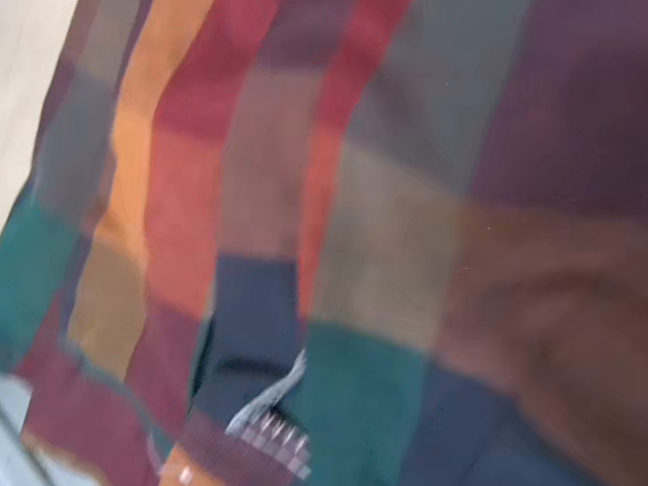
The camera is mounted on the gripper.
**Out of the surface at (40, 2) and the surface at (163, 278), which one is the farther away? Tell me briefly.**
Looks like the surface at (40, 2).

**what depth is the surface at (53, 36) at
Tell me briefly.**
Depth: 26.8 centimetres.

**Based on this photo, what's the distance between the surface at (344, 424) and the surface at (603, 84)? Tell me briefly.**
Around 10.5 centimetres.

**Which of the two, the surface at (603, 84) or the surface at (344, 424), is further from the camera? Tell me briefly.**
The surface at (344, 424).

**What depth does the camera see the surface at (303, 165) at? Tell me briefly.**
Roughly 15.9 centimetres from the viewpoint.

